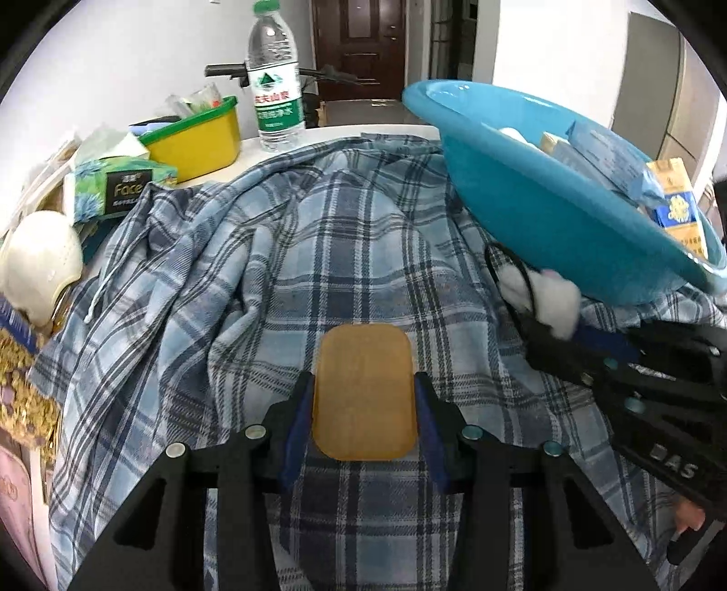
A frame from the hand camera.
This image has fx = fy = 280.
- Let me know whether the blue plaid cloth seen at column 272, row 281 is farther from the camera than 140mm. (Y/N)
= Y
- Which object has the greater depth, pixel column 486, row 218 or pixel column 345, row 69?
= pixel column 345, row 69
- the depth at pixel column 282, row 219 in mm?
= 202
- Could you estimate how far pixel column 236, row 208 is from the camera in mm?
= 176
